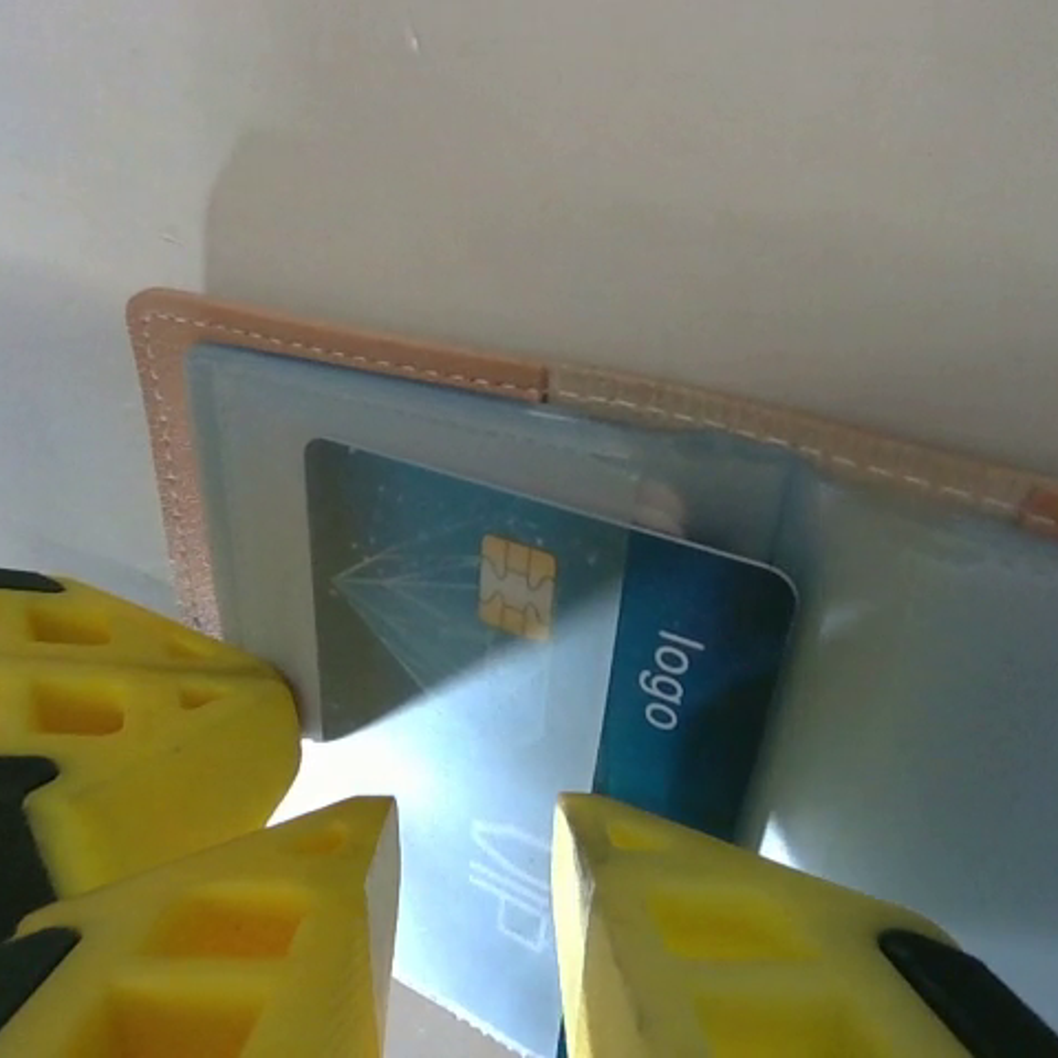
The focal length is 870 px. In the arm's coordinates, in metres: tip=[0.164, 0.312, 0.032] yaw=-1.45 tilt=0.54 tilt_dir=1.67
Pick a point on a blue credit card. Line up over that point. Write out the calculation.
Blue credit card: at (514, 596)
Where the gripper would land: (516, 790)
Gap right in the image: about -0.001 m
Gap up in the image: about 0.025 m
Image right, in the arm's axes = (cos(yaw), sin(yaw)) = (cos(-1.45), sin(-1.45)) = (0.121, -0.993)
Image up, in the arm's axes = (-sin(yaw), cos(yaw)) = (0.993, 0.121)
Move = gap right * image right + gap up * image up = -0.001 * (0.121, -0.993) + 0.025 * (0.993, 0.121) = (0.025, 0.004) m
Target = tip + move = (0.164, 0.312) + (0.025, 0.004) = (0.189, 0.316) m
Distance to move = sqrt(0.025^2 + 0.004^2) = 0.025 m
Lined up before moving (within 0.02 m)? 0.025 >= 0.02, so no
